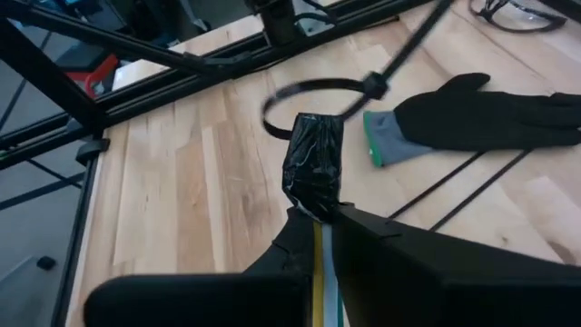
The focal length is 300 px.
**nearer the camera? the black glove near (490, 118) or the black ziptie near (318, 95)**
the black glove

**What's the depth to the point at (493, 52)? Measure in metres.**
0.397 metres

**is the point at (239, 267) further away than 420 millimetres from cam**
no

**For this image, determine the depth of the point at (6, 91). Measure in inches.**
100.9 inches

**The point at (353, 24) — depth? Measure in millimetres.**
491 millimetres

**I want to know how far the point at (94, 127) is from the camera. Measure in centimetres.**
51.0 centimetres

